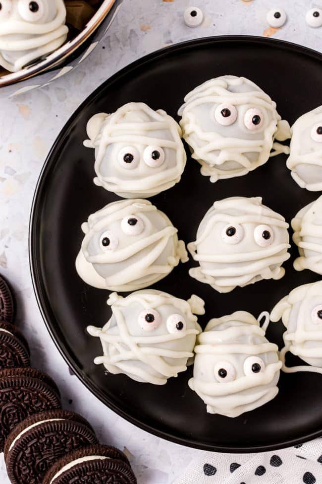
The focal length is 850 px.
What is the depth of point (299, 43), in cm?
39.3
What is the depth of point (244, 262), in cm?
36.5
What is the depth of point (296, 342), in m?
0.369
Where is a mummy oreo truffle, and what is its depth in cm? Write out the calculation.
Pixel: (148, 335)
Opposite edges: (94, 361), (204, 311)
Size in pixels = √((204 - 94)² + (361 - 311)²) = 121 px
True size ≈ 5.2 cm
Depth = focal length × true size / size in pixels = 850 × 5.2 / 121 = 36.5 cm
